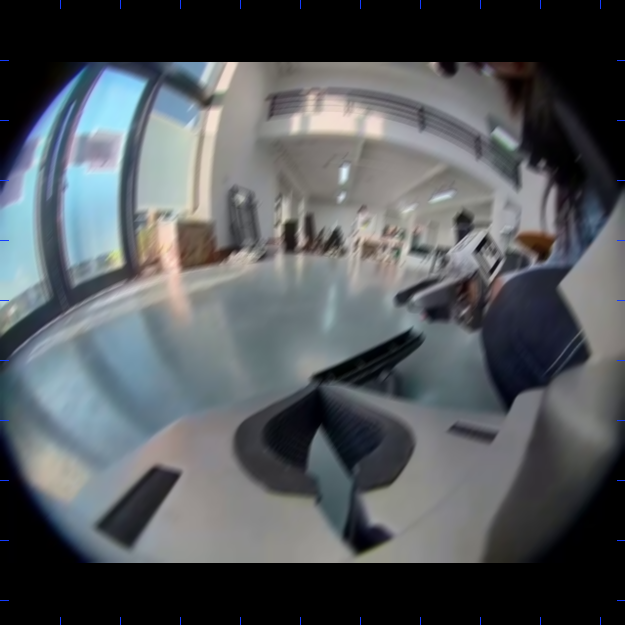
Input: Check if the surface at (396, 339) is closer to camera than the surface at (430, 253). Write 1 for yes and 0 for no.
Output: 1
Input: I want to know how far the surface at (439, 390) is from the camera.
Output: 25.3 centimetres.
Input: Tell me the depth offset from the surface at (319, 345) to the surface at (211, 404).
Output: -18.0 centimetres.
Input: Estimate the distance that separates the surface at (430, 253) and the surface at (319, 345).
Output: 942.7 centimetres.
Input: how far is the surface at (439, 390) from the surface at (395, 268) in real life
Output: 213.1 centimetres.
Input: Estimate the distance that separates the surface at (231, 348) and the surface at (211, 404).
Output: 15.2 centimetres.
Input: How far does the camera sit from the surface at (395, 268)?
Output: 201.5 centimetres.
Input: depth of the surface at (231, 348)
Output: 33.5 centimetres.
